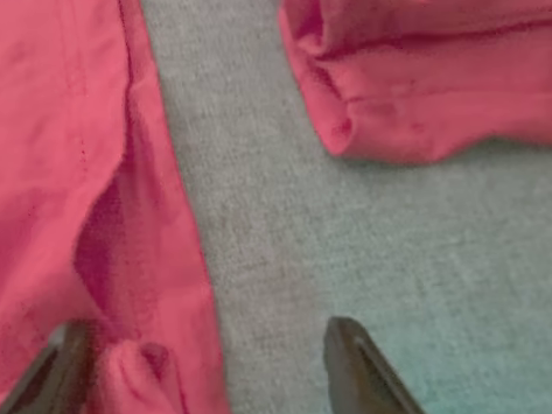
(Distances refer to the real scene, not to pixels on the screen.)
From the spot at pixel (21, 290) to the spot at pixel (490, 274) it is 90 millimetres.
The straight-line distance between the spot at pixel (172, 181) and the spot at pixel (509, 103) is 74 millimetres.
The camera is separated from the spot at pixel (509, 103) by 133 millimetres.
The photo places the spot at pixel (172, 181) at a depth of 123 millimetres.
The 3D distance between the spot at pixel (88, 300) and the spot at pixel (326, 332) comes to 44 millimetres.
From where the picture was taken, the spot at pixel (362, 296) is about 113 millimetres away.
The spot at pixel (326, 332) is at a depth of 101 millimetres.
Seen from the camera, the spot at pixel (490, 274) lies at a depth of 117 millimetres.
